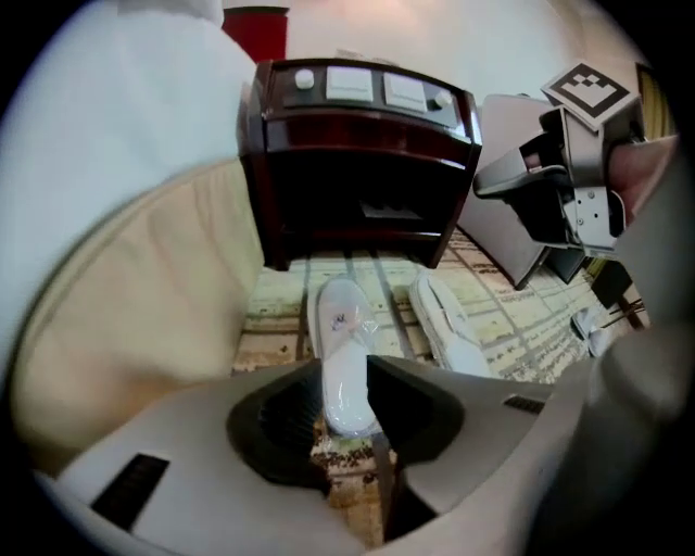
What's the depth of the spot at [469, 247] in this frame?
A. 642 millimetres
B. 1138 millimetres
A. 642 millimetres

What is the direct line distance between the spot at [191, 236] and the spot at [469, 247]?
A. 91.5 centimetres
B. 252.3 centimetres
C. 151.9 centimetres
A. 91.5 centimetres

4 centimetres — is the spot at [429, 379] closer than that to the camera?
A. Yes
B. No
B. No

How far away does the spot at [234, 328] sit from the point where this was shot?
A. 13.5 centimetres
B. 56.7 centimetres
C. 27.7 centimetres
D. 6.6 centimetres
C. 27.7 centimetres

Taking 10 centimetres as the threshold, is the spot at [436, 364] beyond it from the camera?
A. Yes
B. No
A. Yes

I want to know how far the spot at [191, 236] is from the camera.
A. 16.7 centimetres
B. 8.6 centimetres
A. 16.7 centimetres

